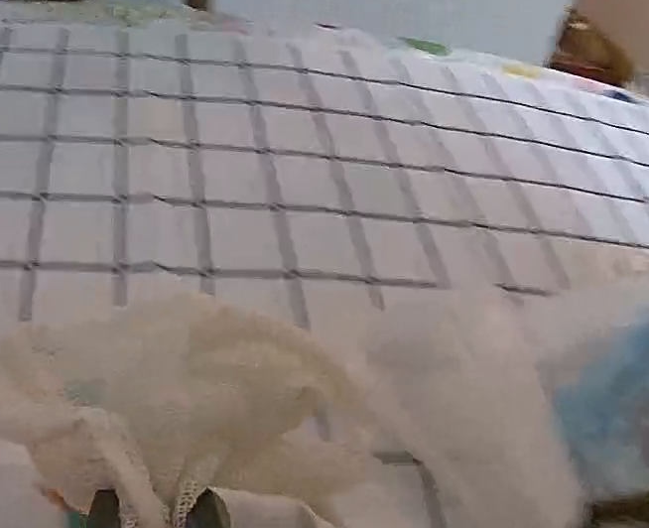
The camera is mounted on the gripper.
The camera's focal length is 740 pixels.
Quick one: the surface at column 114, row 355 nearer the lens than the surface at column 410, row 437? (yes/no)
Yes.
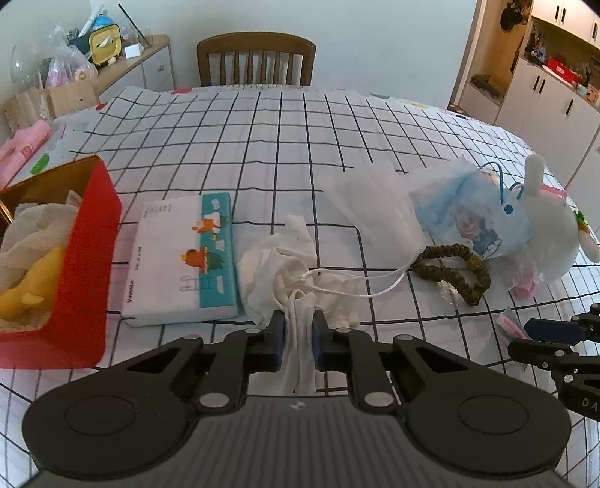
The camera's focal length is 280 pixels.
Quick one: the surface at column 382, row 170 nearer the lens than the surface at column 417, row 241? (yes/no)
No.
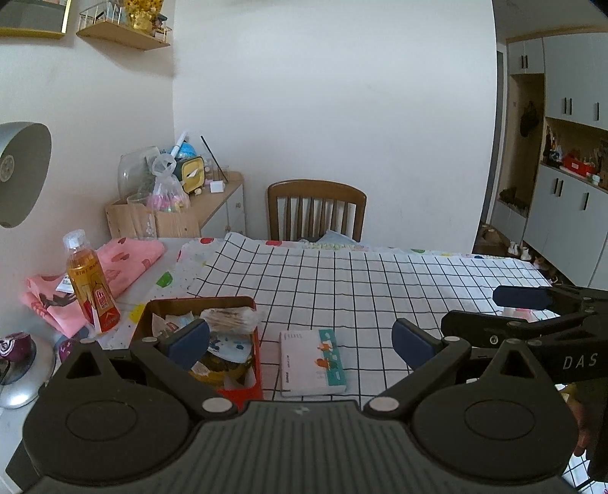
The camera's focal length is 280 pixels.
Quick one: the surface at column 126, row 132 nearer the lens than the surface at column 439, row 228? (yes/no)
Yes.
